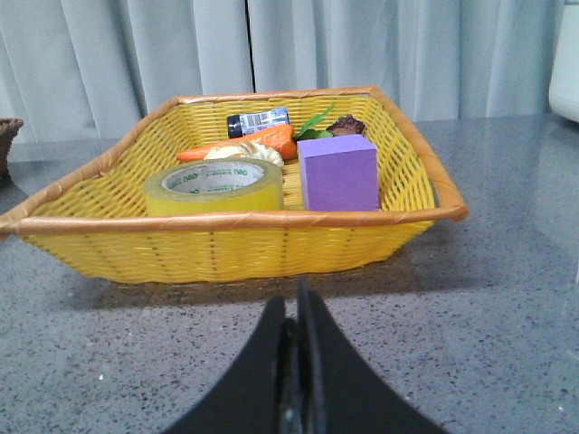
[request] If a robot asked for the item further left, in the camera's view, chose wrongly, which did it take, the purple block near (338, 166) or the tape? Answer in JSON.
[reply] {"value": "the purple block"}
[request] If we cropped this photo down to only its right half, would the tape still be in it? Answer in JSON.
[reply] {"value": "no"}
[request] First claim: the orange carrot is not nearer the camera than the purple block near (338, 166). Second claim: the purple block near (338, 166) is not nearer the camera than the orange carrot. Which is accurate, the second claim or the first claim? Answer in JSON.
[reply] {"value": "the first claim"}
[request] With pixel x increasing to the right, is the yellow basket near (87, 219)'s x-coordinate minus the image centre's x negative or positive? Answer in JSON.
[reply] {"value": "negative"}
